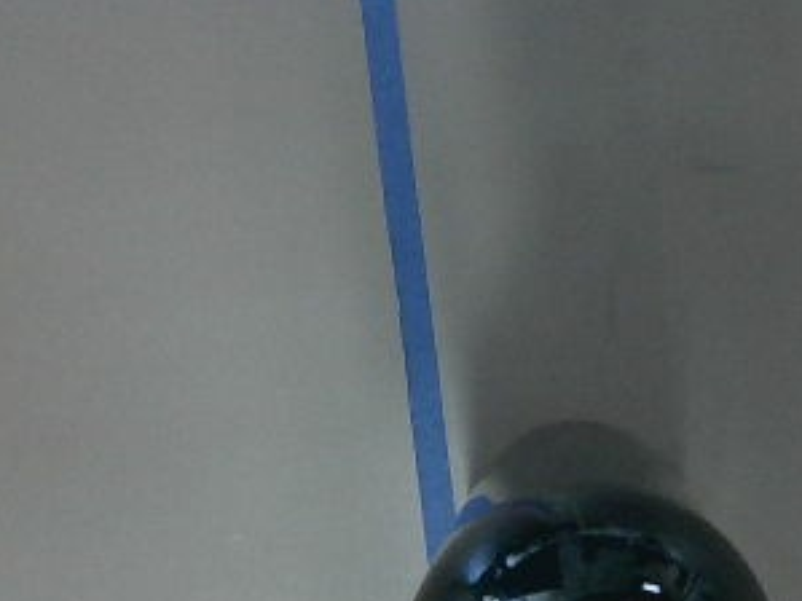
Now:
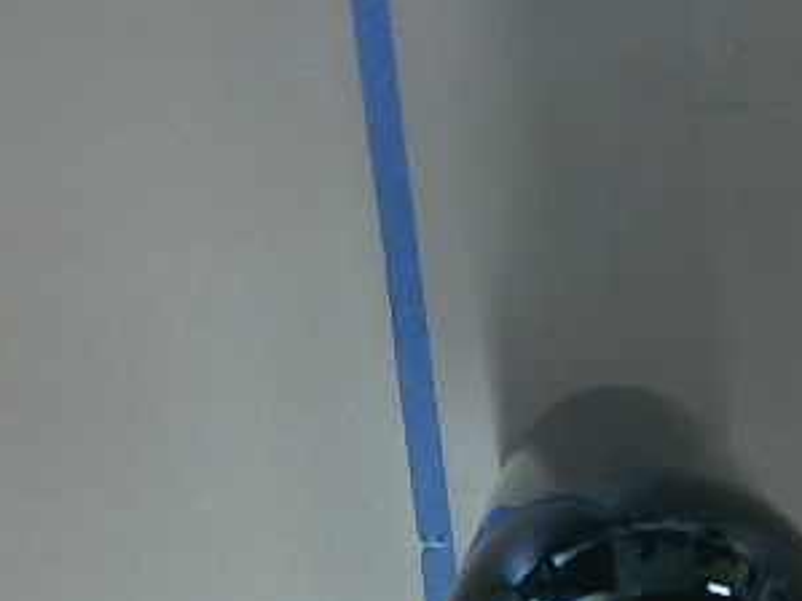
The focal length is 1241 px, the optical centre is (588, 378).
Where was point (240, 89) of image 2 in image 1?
[266, 153]
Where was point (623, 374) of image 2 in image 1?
[620, 415]
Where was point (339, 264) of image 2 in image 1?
[356, 313]
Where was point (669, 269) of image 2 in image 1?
[662, 318]
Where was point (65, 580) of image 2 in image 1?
out of view
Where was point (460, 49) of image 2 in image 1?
[468, 116]
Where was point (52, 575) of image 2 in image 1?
out of view
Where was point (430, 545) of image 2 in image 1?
hidden
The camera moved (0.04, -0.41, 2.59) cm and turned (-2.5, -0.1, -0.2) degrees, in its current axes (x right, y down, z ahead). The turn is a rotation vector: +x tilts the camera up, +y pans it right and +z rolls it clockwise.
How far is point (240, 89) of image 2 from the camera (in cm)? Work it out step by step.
Match in image 1: (266, 153)
Lens distortion: small
Corrected for the turn = (266, 153) rotated by (2.5, 0.1, 0.2) degrees = (266, 96)
Shift in x = 266 - 240 = 26 px
Pixels from centre = 266 - 588 = -322 px
Depth = (focal length * move right - pixels from centre * move ahead) / shift = (1241 * 0.04 - (-322) * 2.59) / 26 = (49.64 - (-833.98)) / 26 = 883.62 / 26 = 34.0 cm
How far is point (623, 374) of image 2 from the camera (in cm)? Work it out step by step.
Match in image 1: (620, 415)
Lens distortion: small
Corrected for the turn = (620, 415) rotated by (2.5, 0.1, 0.2) degrees = (622, 361)
Shift in y = 361 - 374 = -13 px
Pixels from centre = 361 - 378 = -17 px
Depth = (focal length * move down - pixels from centre * move ahead) / shift = (1241 * (-0.41) - (-17) * 2.59) / (-13) = (-508.81 - (-44.03)) / (-13) = -464.78 / (-13) = 35.8 cm
